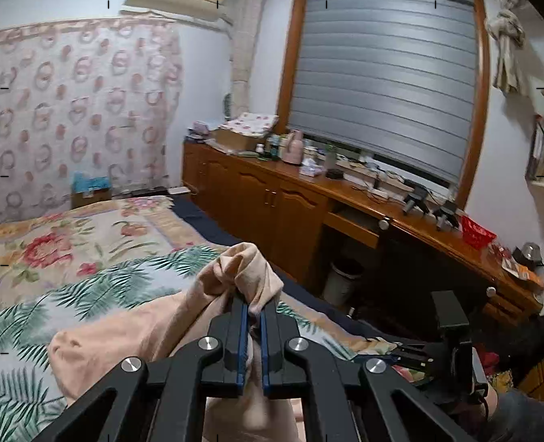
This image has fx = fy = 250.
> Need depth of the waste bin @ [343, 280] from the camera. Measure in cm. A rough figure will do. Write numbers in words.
One hundred forty-eight centimetres
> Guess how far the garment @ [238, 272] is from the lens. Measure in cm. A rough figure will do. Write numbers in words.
Eleven centimetres
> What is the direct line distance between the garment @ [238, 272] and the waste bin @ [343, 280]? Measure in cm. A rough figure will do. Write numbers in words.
One hundred forty-eight centimetres
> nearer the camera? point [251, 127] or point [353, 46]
Point [353, 46]
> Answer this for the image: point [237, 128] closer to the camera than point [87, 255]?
No
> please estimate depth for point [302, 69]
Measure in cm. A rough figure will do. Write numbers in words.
One hundred sixty-six centimetres
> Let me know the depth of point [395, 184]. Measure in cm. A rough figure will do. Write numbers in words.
One hundred thirty-three centimetres
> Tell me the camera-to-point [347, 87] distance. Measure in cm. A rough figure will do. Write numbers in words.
One hundred forty-eight centimetres
